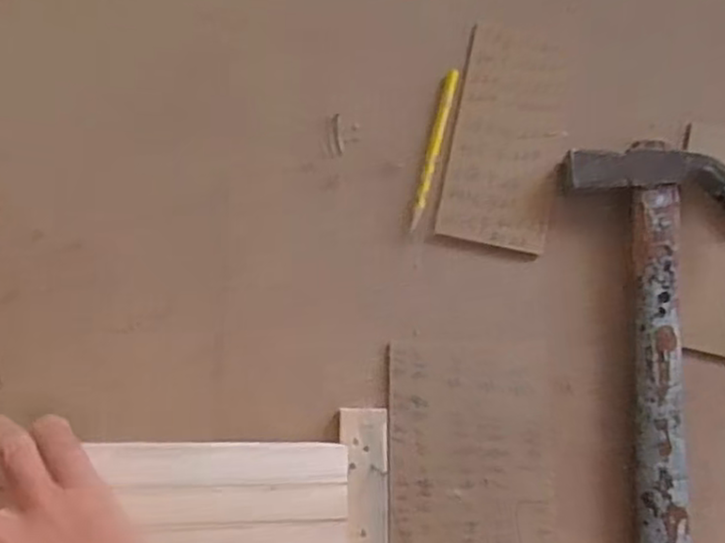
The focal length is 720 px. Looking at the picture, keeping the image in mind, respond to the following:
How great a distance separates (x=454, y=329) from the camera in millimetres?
472

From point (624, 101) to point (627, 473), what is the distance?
0.822ft

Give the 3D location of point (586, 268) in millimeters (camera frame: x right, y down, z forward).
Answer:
(147, -2, 473)

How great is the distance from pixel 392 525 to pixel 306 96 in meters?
0.29

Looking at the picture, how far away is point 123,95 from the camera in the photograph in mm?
492

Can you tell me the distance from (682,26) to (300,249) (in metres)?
0.31

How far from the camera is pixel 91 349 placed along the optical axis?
18.41 inches

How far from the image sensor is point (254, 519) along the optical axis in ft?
1.33

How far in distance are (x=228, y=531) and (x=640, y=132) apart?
1.225 ft

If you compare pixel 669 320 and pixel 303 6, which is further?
pixel 303 6

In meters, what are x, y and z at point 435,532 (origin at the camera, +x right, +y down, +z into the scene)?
(0.046, 0.166, 0.450)

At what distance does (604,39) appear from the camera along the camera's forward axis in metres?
0.51

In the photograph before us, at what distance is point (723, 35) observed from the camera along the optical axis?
503mm

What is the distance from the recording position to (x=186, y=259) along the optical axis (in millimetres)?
475

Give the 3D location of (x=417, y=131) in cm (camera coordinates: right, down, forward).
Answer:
(3.7, -9.5, 49.2)

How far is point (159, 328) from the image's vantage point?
0.47m

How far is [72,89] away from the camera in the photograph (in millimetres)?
492

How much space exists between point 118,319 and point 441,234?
222mm

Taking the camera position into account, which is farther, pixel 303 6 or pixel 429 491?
pixel 303 6

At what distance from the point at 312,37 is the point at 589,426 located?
0.32 meters
